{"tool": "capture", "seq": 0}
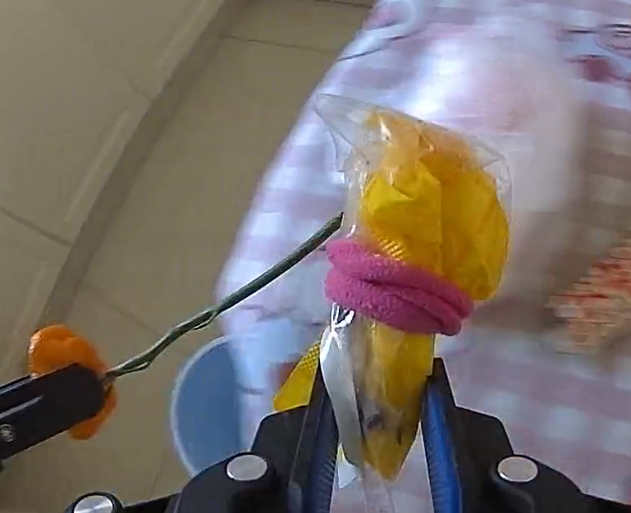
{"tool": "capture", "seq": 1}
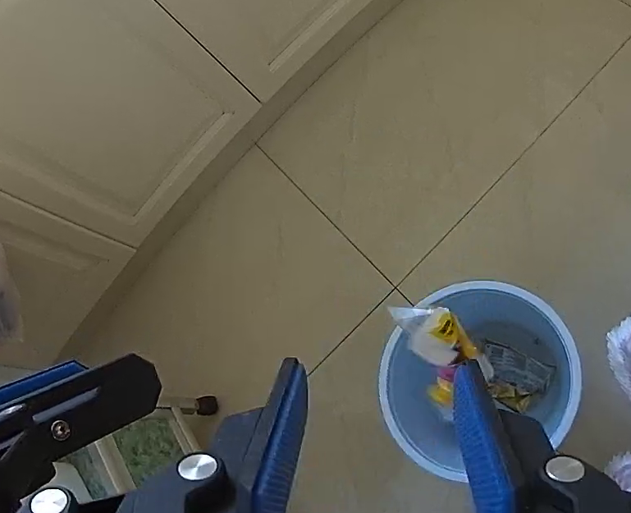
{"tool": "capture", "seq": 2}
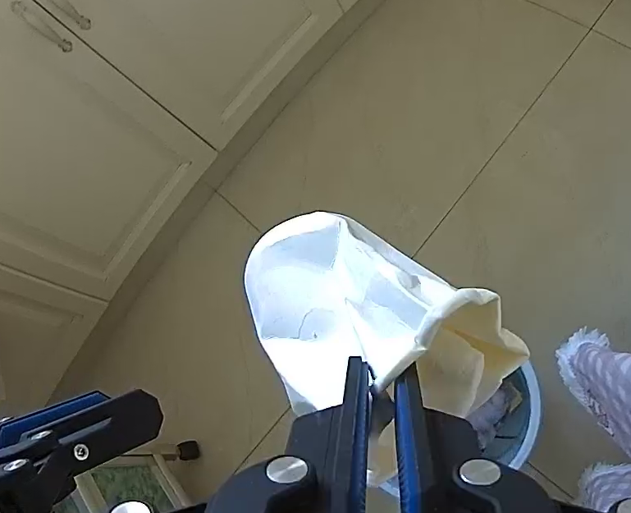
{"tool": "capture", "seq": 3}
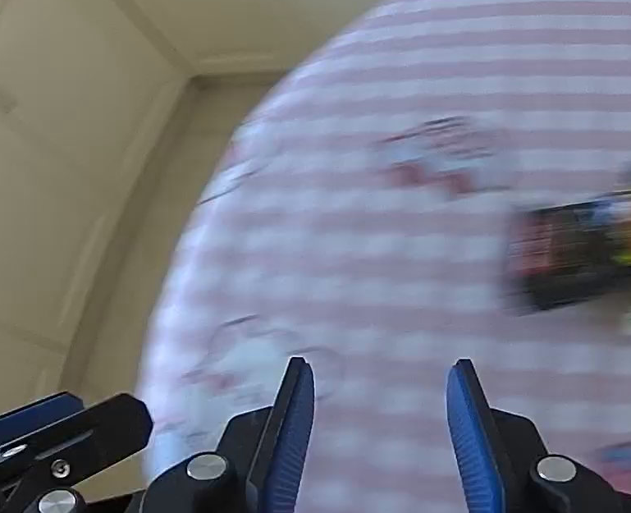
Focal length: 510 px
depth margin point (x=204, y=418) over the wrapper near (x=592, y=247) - 6.6 cm.
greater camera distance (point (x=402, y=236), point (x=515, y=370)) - Point (x=402, y=236).
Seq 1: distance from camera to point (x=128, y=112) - 85.3 cm.
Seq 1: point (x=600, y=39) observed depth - 83.7 cm.
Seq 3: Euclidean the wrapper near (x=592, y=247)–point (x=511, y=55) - 13.2 cm.
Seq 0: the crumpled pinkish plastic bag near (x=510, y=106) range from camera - 16.4 cm.
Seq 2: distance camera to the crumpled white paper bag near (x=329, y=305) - 15.9 cm.
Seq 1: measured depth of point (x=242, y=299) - 104.1 cm.
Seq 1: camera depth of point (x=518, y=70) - 90.2 cm.
